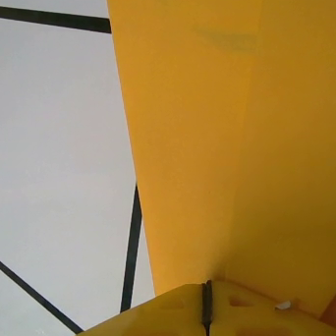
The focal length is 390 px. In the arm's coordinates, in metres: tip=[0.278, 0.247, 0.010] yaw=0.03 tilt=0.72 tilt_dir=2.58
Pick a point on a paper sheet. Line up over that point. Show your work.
Paper sheet: pixel (299, 99)
Going straight down, the gripper lands at: (212, 303)
Offset right in the picture ≈ 0.024 m
Offset up in the picture ≈ 0.047 m
Picture right, in the arm's axes = (cos(yaw), sin(yaw)) = (cos(0.03), sin(0.03)) = (1.000, 0.030)
Picture up, in the arm's axes = (-sin(yaw), cos(yaw)) = (-0.030, 1.000)
Move = offset right * picture right + offset up * picture up = 0.024 * (1.000, 0.030) + 0.047 * (-0.030, 1.000) = (0.023, 0.048) m
Goal = tip + move = (0.278, 0.247) + (0.023, 0.048) = (0.301, 0.295) m
Distance to move = sqrt(0.023^2 + 0.048^2) = 0.053 m
Lined up to begin with (within 0.02 m)? 0.053 >= 0.02, so no
